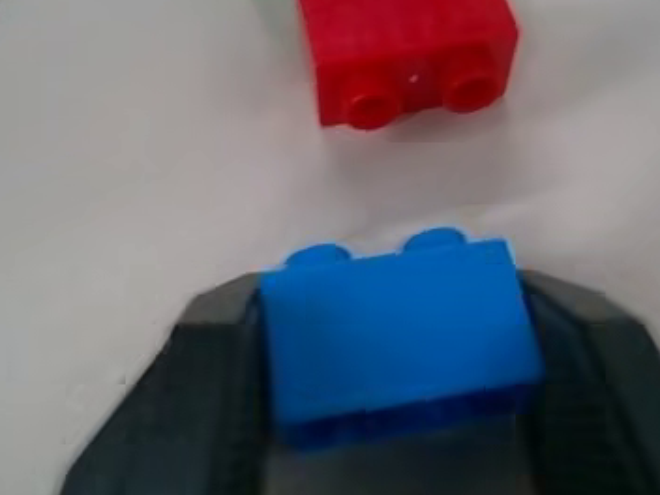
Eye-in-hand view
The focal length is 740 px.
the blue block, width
2.1 cm
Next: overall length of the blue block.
3.0 cm
